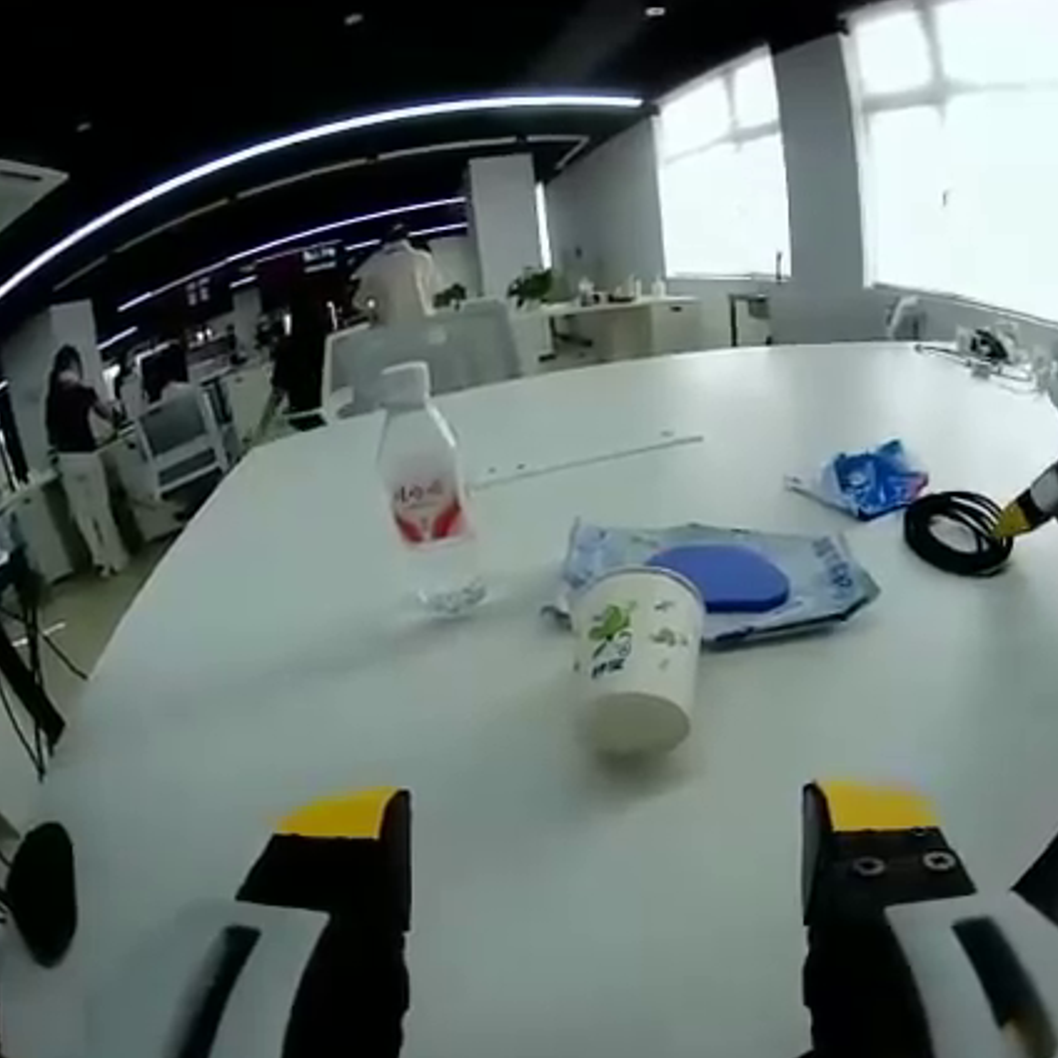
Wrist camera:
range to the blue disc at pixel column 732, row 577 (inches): 14.2
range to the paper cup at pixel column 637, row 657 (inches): 9.2
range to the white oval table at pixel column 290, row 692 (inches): 12.0
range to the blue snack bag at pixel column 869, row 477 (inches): 18.6
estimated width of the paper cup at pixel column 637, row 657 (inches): 2.3
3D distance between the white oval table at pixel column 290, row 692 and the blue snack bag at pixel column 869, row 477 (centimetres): 53.3
